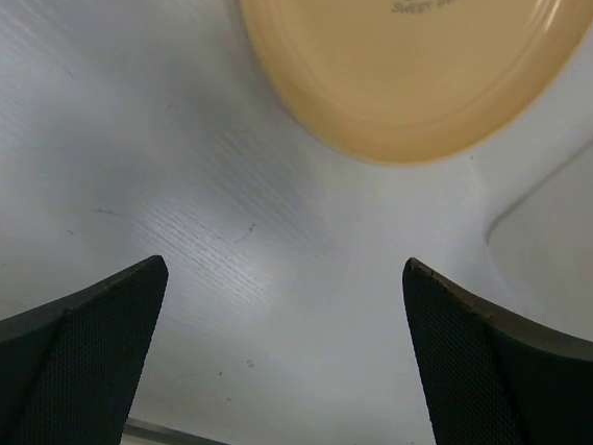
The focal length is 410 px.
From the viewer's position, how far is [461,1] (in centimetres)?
20.9

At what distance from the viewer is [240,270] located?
0.26 meters

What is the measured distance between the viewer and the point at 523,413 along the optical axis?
68mm

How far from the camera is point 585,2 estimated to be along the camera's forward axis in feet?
0.71

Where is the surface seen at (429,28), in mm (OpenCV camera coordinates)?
(70, -101, 211)

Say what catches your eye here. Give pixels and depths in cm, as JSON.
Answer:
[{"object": "round plate", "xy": [423, 57], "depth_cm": 21.8}]

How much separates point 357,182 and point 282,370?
0.544 ft

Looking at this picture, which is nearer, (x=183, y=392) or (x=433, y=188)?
(x=433, y=188)

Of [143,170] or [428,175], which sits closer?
[143,170]

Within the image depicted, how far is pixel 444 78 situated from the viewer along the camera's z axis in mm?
228

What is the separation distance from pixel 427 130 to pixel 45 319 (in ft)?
0.69

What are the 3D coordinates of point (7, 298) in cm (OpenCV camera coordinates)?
(-15.2, 4.0, 21.4)

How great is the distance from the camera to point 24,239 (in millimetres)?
201

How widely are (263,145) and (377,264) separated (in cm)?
13.1

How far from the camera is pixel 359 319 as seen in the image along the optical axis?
322 mm

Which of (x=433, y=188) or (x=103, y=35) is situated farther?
(x=433, y=188)

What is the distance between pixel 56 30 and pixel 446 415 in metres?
0.19

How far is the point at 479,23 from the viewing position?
0.22m
